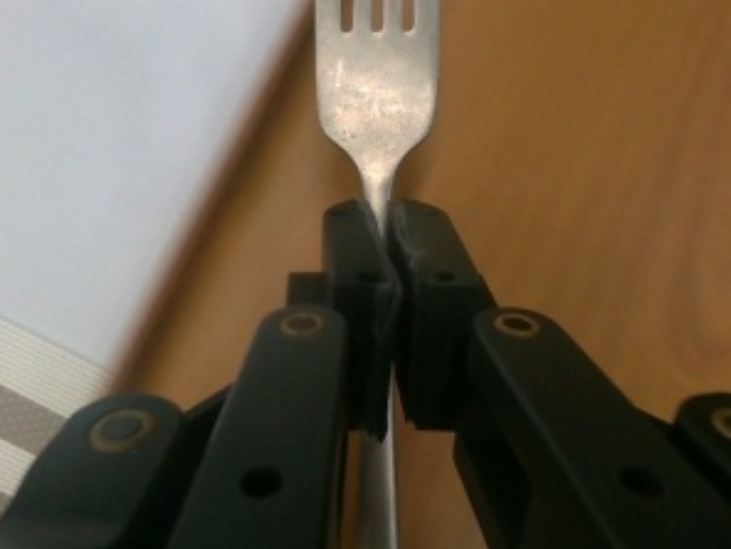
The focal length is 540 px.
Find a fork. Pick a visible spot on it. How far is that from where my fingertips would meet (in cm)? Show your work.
Where the fingertips would meet: at (367, 273), depth ~ 10.8 cm
Fork: at (376, 65), depth ~ 10.9 cm
Forward = object depth - fingertip depth = 10.9 - 10.8 = 0.1 cm
Right of the fingertips ~ 0.2 cm
Down from the fingertips ~ -4.3 cm
Distance = sqrt(forward**2 + right**2 + down**2) = sqrt(0.1**2 + 0.2**2 + (-4.3)**2) = 4.3 cm
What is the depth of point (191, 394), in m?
0.126
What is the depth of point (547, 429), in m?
0.060
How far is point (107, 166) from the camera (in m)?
0.132
